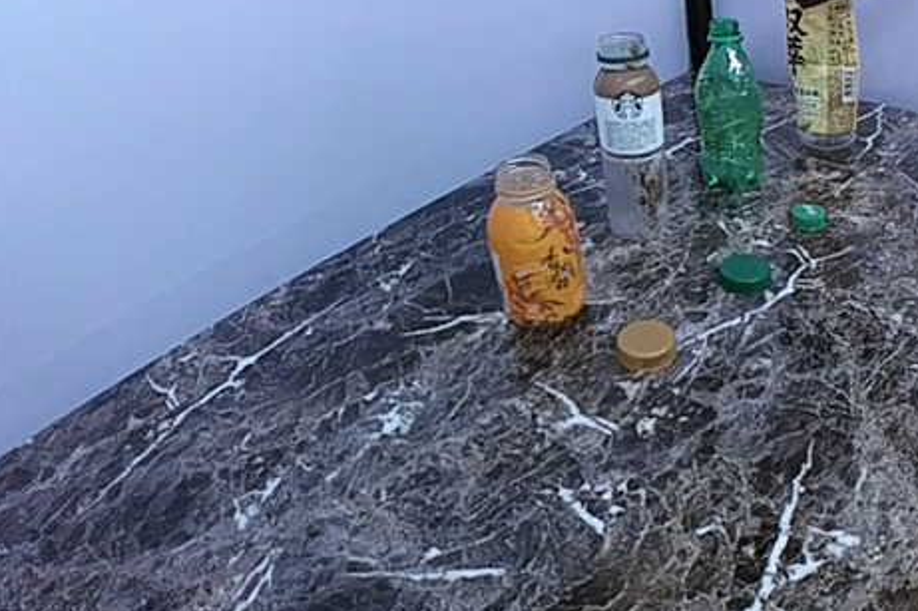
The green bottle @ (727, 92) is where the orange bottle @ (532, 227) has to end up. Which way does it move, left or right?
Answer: Right.
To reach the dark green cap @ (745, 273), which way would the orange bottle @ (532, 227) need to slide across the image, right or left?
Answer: Right.
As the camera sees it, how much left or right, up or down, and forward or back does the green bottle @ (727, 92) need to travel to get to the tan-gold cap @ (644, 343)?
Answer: Left 4.3 inches / down 8.3 inches / back 4.5 inches.
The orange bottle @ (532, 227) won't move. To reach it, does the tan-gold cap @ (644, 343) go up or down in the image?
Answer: Up.
